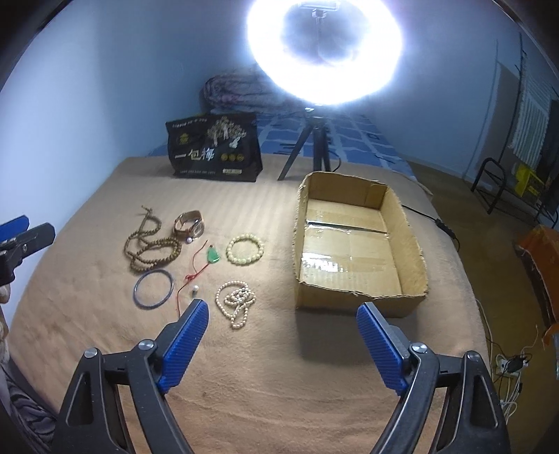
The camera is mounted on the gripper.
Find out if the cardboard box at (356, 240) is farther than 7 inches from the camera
yep

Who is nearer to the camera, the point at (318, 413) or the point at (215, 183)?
the point at (318, 413)

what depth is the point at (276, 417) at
roughly 6.8 inches

